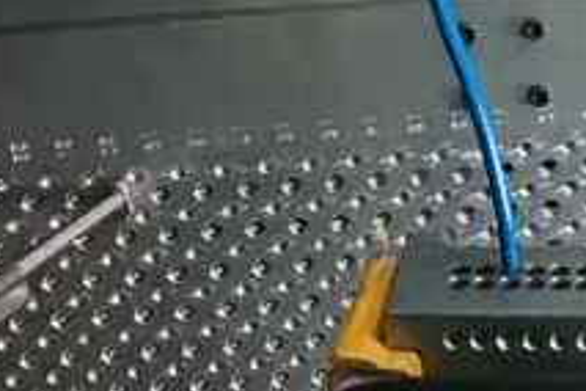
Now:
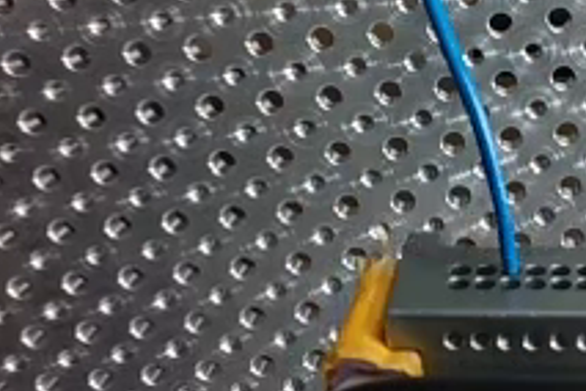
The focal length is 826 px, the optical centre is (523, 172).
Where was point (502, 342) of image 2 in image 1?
moved
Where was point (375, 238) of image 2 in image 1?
hidden
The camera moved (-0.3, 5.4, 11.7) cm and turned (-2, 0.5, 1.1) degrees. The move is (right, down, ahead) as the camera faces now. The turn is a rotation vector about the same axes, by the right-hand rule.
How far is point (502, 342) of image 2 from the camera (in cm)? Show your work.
In image 1: it moved, so can't triangulate
Depth ≈ 11.4 cm
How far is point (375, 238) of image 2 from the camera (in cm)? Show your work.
In image 1: hidden, so can't triangulate
Depth ≈ 30.0 cm
